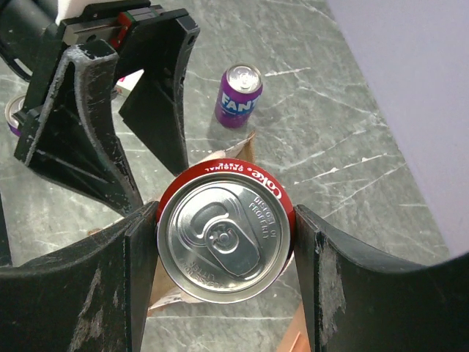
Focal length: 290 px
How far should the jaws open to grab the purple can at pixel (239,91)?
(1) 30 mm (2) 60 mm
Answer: 2
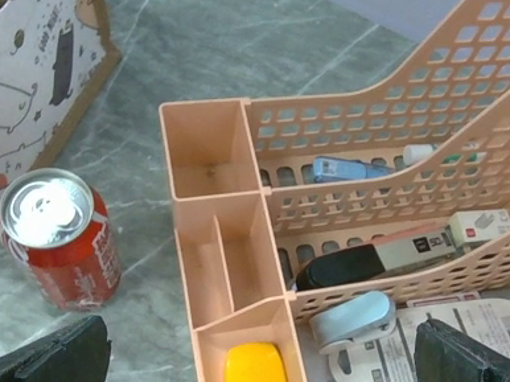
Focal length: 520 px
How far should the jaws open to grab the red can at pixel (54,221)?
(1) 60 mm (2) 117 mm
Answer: 1
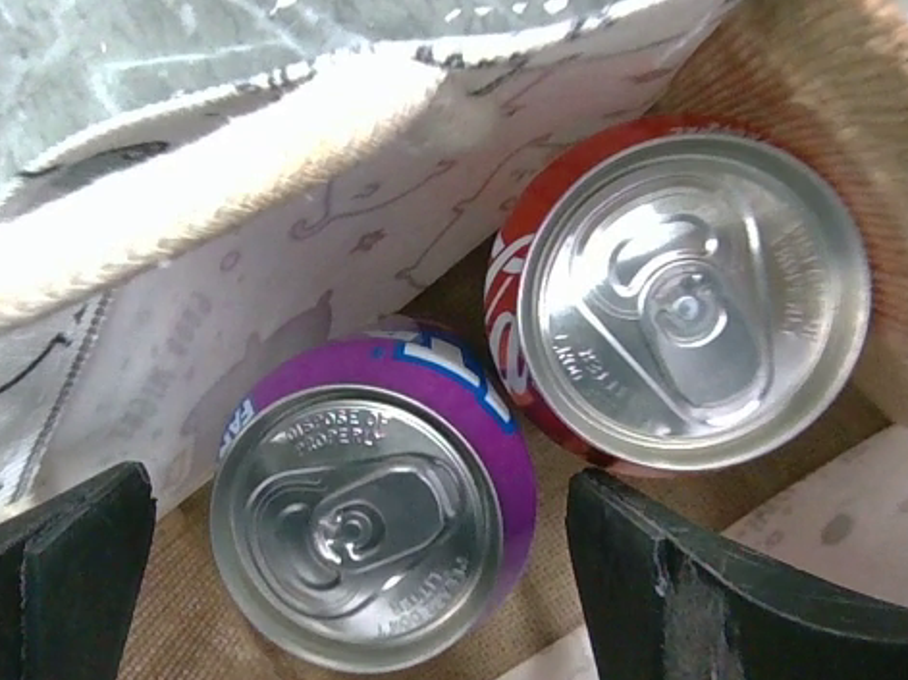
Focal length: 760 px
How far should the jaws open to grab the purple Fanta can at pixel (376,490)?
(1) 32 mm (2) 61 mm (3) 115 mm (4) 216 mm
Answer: 2
